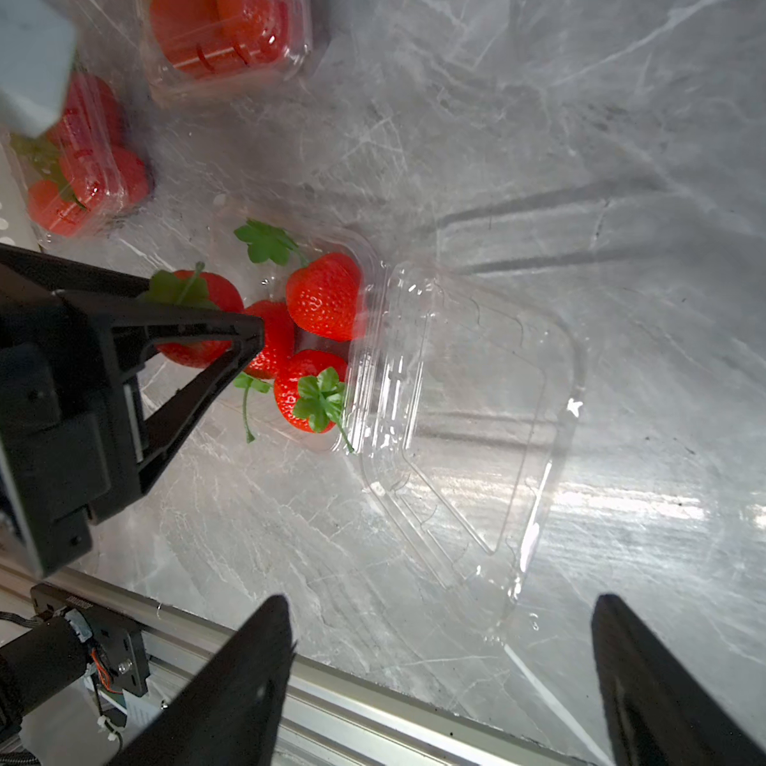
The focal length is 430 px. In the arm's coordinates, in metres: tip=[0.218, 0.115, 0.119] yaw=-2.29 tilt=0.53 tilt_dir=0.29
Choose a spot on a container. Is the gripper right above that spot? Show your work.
Container: pixel (219, 49)
Going straight down, the gripper lands at: (556, 452)
Offset right in the image ≈ -0.149 m
Offset up in the image ≈ 0.164 m
Image right, in the arm's axes = (cos(yaw), sin(yaw)) = (cos(-2.29), sin(-2.29)) = (-0.659, -0.752)
Image up, in the arm's axes = (-sin(yaw), cos(yaw)) = (0.752, -0.659)
Move = offset right × image right + offset up × image up = -0.149 × (-0.659, -0.752) + 0.164 × (0.752, -0.659) = (0.222, 0.004) m
Target = tip + move = (0.218, 0.115) + (0.222, 0.004) = (0.440, 0.119) m
Distance to move = √(0.222² + 0.004²) = 0.222 m
Lined up (within 0.02 m)? 0.222 ≥ 0.02, so no
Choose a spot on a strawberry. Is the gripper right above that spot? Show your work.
Strawberry: pixel (325, 285)
Going straight down, the gripper lands at: (556, 452)
Offset right in the image ≈ -0.101 m
Offset up in the image ≈ 0.067 m
Image right, in the arm's axes = (cos(yaw), sin(yaw)) = (cos(-2.29), sin(-2.29)) = (-0.659, -0.752)
Image up, in the arm's axes = (-sin(yaw), cos(yaw)) = (0.752, -0.659)
Move = offset right × image right + offset up × image up = -0.101 × (-0.659, -0.752) + 0.067 × (0.752, -0.659) = (0.117, 0.032) m
Target = tip + move = (0.218, 0.115) + (0.117, 0.032) = (0.335, 0.147) m
Distance to move = √(0.117² + 0.032²) = 0.121 m
Lined up (within 0.02 m)? 0.121 ≥ 0.02, so no
